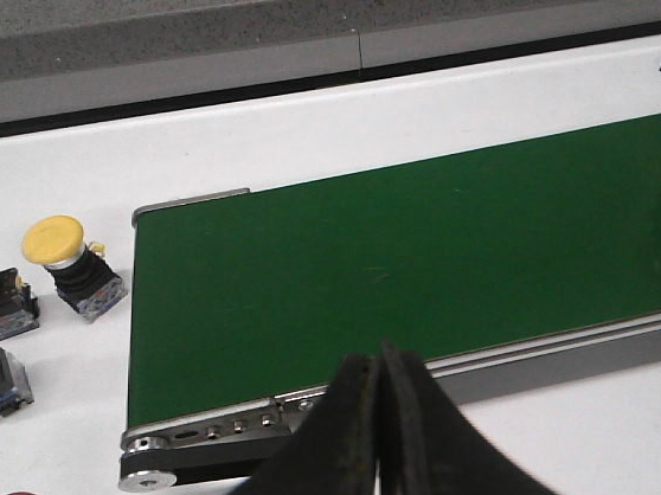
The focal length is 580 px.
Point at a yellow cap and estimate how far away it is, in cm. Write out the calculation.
Position in the image: (52, 239)
Opposite edges: (24, 239), (82, 239)
Span in pixels = 82 - 24 = 58 px
Physical span ≈ 3.6 cm
Distance = focal length · physical span / span in pixels = 580 · 3.6 / 58 = 36.0 cm
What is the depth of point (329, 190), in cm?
39.0
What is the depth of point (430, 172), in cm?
39.5
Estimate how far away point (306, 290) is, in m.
0.344
